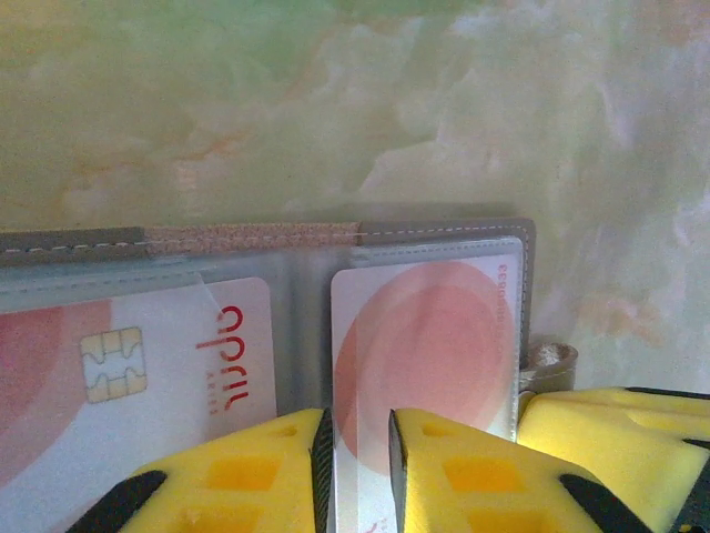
(1) camera to the red-orange disc located at (427, 333) distance pls
Use cm. Number only.
Solution: 10.3
(2) Estimate the distance from the camera to the chip card located at (166, 355). Use cm. Number only.
Solution: 7.4
(3) Tell me how far into the scene point (263, 361) sits, measured from the camera. Use cm. Number only.
Solution: 8.3
(4) I'd like to know the distance between point (107, 227) and the red-orange disc located at (427, 333). Use cm. Number only.
Solution: 7.0
(5) Does point (259, 466) appear closer to the camera than point (525, 312) in this picture? (Y/N)
Solution: Y
(6) Looking at this photo, is point (591, 114) farther from the camera than point (107, 227)? (Y/N)
Solution: Y
(7) Checking: how far is point (161, 327) from my camera right now? Use cm. Number only.
Solution: 7.4
(8) camera to point (659, 455) distance pls
Use cm. Number only.
Solution: 9.2
